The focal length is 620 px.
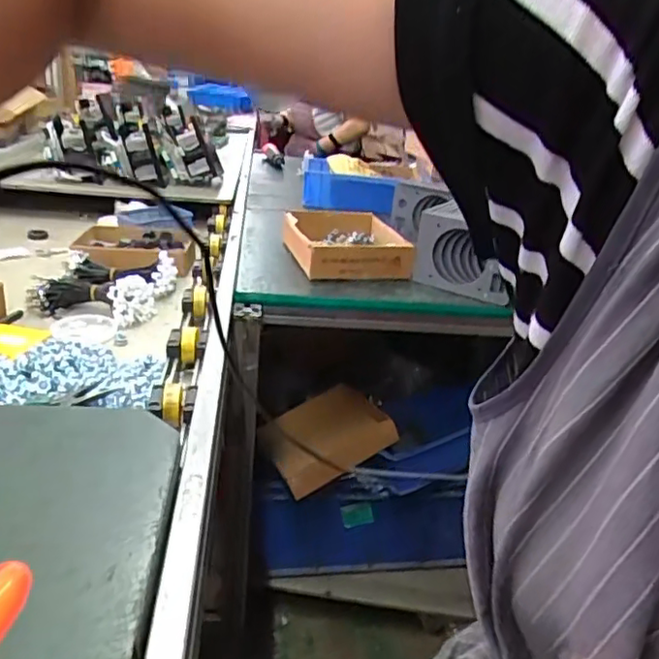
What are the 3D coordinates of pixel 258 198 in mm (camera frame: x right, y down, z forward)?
(-172, -318, 1491)

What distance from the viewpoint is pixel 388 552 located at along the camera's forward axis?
1281 millimetres

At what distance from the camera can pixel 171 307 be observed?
101.2 cm

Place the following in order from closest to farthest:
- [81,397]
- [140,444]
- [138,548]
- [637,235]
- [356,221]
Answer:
[637,235]
[138,548]
[140,444]
[81,397]
[356,221]

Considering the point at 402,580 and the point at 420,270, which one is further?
the point at 402,580

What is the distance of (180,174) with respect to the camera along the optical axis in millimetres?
1509

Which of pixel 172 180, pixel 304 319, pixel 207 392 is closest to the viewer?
pixel 207 392

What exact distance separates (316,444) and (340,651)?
0.441 metres

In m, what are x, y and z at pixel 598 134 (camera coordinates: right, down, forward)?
(0.083, -0.060, 0.190)

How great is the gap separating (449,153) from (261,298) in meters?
0.673

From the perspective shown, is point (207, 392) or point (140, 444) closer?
point (140, 444)

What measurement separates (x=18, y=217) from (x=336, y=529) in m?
1.041

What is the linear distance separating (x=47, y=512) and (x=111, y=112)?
177.5cm

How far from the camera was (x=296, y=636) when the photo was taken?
1235mm

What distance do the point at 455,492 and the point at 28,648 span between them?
100.3 centimetres

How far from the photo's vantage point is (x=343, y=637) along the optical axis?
124.1 cm

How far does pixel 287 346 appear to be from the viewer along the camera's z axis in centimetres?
149.4

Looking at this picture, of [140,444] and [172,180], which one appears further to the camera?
[172,180]

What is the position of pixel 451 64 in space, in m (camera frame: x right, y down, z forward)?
(0.038, -0.084, 0.195)

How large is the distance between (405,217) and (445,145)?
1022mm

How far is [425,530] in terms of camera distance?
1279mm

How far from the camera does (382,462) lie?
112.1 centimetres

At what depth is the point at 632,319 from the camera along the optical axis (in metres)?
0.196
